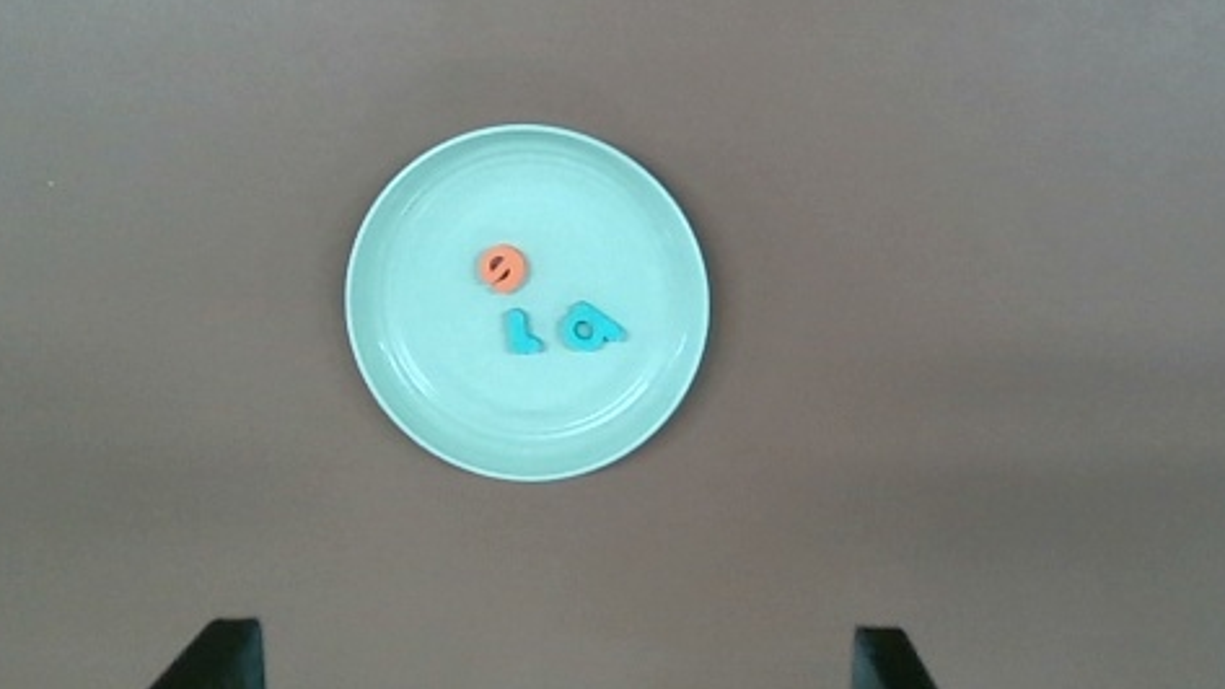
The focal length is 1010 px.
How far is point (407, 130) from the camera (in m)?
0.56
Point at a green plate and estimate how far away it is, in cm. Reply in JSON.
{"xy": [420, 397], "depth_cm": 56.9}
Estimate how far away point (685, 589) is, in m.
0.60
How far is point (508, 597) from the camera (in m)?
0.60
